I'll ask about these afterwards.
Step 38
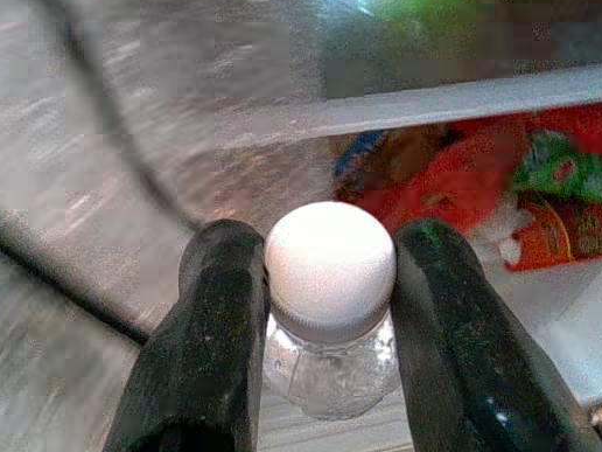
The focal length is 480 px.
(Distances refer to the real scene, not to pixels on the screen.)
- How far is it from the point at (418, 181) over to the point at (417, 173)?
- 0.3 inches
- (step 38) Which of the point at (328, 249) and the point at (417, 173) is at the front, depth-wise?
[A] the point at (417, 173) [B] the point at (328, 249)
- [B] the point at (328, 249)
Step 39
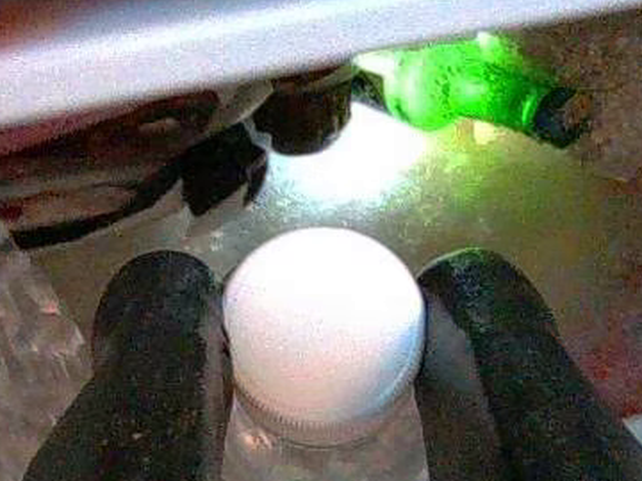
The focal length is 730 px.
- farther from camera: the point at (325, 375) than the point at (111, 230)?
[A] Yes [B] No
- [B] No
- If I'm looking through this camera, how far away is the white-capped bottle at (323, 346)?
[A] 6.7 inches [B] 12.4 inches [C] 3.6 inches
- [C] 3.6 inches
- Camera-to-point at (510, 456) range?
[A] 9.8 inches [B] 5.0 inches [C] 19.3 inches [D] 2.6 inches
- [D] 2.6 inches
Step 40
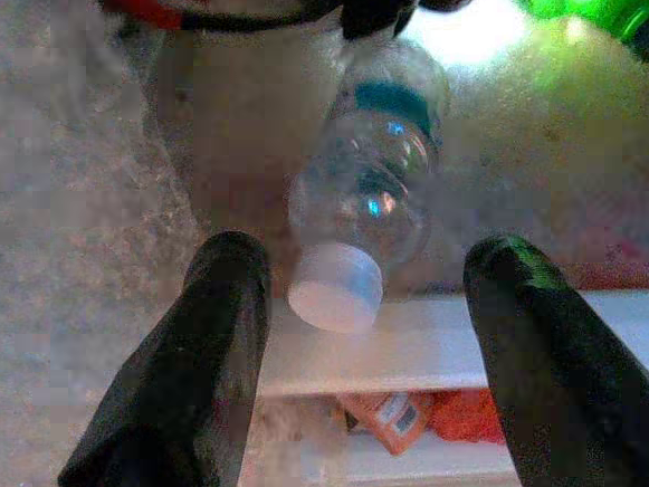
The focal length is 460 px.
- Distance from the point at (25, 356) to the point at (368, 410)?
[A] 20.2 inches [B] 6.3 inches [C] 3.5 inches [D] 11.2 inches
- [D] 11.2 inches
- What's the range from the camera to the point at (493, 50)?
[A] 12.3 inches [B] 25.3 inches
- [A] 12.3 inches
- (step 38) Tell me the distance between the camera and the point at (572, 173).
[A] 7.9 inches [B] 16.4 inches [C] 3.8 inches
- [B] 16.4 inches
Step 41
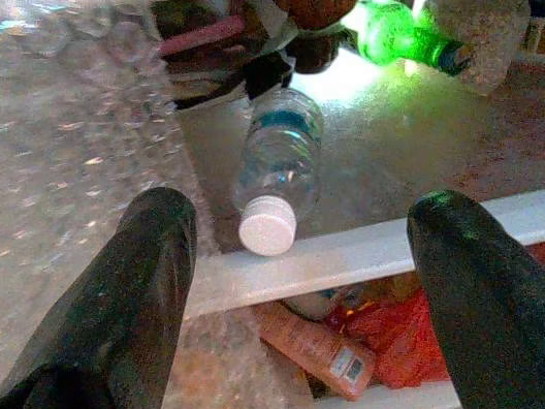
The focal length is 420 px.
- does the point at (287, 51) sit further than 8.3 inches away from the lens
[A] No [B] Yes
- [B] Yes
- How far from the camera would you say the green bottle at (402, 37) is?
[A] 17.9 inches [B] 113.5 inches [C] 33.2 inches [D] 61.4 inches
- [A] 17.9 inches
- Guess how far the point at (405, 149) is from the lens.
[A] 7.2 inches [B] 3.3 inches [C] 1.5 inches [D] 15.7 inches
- [D] 15.7 inches
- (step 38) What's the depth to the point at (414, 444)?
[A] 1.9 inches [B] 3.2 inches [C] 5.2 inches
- [B] 3.2 inches
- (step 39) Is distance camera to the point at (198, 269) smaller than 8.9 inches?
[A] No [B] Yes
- [B] Yes
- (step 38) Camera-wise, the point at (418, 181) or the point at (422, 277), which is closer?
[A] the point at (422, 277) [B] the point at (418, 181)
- [A] the point at (422, 277)
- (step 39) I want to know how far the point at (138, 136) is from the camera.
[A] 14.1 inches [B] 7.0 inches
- [A] 14.1 inches
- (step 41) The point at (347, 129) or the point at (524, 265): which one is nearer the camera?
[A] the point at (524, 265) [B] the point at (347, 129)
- [A] the point at (524, 265)
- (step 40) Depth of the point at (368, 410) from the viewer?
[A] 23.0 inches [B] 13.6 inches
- [B] 13.6 inches
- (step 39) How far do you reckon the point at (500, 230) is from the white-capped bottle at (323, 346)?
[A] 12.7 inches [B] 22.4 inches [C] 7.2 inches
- [A] 12.7 inches
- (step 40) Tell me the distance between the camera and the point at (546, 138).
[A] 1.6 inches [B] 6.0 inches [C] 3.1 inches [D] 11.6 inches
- [D] 11.6 inches
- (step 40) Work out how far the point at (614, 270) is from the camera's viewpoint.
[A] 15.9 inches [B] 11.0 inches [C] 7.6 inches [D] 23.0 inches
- [B] 11.0 inches
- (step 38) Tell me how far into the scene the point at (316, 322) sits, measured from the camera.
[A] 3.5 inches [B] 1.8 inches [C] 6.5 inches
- [A] 3.5 inches
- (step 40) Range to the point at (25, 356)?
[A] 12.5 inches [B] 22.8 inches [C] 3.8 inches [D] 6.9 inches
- [C] 3.8 inches
